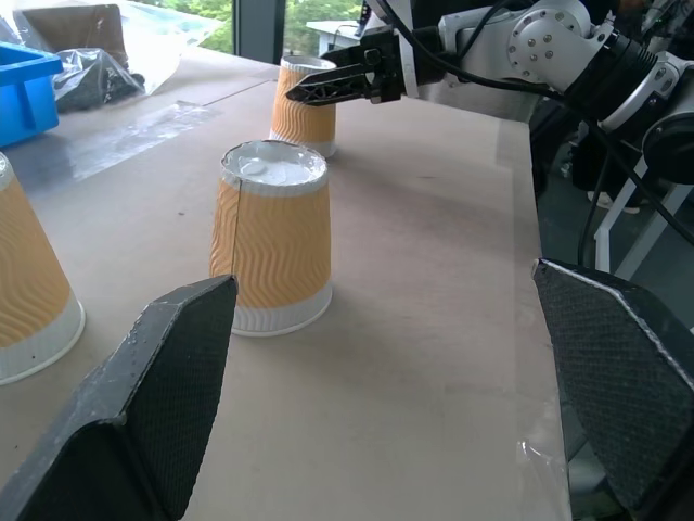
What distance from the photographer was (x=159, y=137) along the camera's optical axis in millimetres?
434

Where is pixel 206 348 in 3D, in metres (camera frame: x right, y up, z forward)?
(-0.027, -0.017, 0.081)

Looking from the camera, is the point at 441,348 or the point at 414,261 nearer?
the point at 441,348

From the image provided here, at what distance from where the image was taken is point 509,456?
19.3 centimetres

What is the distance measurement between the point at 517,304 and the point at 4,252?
280 millimetres

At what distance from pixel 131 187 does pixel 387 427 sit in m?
0.279

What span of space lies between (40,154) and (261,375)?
323mm

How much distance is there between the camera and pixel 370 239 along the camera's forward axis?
0.326 meters

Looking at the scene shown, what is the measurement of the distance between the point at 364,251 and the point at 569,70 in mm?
210

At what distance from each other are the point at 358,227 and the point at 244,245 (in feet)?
0.449

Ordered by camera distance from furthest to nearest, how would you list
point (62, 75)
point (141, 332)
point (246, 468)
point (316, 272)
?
point (62, 75) → point (316, 272) → point (246, 468) → point (141, 332)

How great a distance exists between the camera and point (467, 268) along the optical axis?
313mm

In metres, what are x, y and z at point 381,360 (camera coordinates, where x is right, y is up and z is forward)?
(0.018, -0.053, 0.228)

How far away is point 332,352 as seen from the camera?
0.228 m

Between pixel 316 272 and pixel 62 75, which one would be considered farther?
pixel 62 75

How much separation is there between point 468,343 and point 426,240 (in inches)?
4.28

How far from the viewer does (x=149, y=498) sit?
0.202 ft

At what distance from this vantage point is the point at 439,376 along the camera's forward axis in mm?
226

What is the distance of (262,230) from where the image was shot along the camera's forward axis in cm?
21.1

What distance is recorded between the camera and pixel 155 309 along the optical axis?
7.3 cm

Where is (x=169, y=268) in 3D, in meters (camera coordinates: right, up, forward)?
(-0.110, -0.005, 0.265)

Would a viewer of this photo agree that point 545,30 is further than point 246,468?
Yes

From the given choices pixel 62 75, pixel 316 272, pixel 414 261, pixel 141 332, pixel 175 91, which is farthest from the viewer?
pixel 175 91
